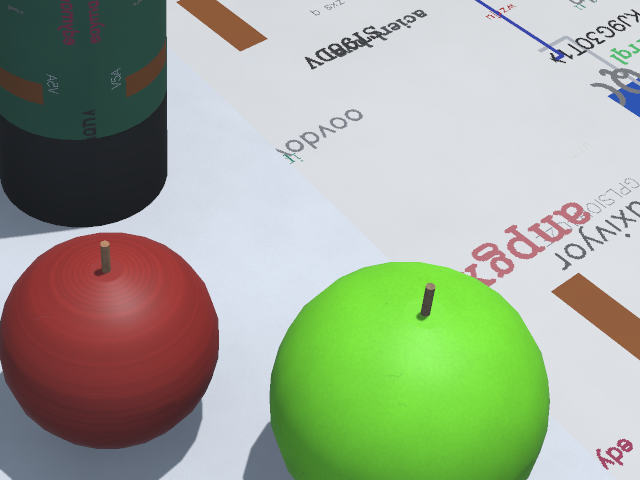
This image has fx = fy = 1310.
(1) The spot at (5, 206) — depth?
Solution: 45.9 cm.
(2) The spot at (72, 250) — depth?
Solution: 36.9 cm.
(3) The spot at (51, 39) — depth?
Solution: 39.8 cm.
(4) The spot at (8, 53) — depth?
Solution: 40.8 cm.
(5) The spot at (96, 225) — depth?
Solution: 45.5 cm.
